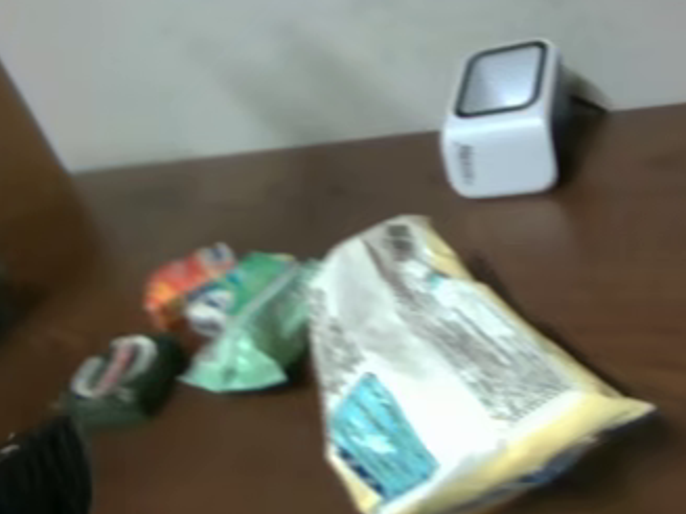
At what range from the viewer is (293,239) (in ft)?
2.022

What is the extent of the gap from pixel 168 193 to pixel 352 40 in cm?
31.5

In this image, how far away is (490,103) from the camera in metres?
0.533

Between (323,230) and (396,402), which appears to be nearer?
(396,402)

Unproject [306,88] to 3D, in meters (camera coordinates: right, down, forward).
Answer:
(-0.039, -0.189, 0.761)

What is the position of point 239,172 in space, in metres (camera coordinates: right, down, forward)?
(-0.121, -0.102, 0.829)

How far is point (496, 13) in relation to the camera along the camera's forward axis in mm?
600

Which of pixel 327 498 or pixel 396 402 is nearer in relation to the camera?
pixel 396 402

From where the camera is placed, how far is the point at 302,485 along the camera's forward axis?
36.2cm

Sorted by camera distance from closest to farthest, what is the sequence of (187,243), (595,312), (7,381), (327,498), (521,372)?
1. (521,372)
2. (327,498)
3. (595,312)
4. (7,381)
5. (187,243)

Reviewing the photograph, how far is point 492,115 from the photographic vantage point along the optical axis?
1.668 feet

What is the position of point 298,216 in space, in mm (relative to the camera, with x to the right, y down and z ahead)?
(-41, -39, 653)

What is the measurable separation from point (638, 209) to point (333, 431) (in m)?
0.271

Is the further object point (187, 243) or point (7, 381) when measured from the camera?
point (187, 243)

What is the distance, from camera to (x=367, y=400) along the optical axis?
0.975ft

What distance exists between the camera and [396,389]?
29.3 centimetres

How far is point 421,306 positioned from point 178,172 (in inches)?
25.52

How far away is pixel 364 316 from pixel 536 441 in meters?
0.109

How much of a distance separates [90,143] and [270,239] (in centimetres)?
50.8

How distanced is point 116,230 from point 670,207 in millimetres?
611

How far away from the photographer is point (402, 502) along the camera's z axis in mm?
270

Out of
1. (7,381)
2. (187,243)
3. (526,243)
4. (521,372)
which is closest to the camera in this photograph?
(521,372)

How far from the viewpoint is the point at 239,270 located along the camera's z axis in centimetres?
52.8
